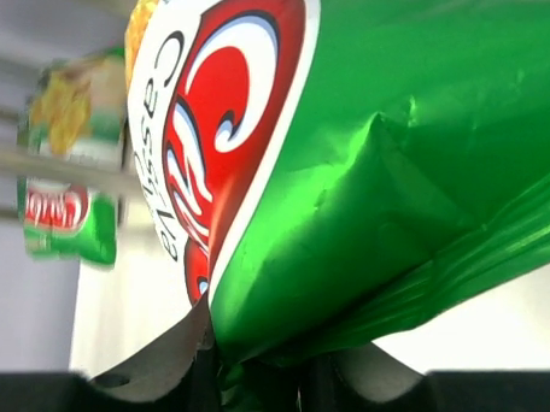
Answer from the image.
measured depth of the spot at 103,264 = 56.1 cm
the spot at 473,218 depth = 6.9 cm
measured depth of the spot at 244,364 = 8.8 cm
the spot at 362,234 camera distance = 7.1 cm
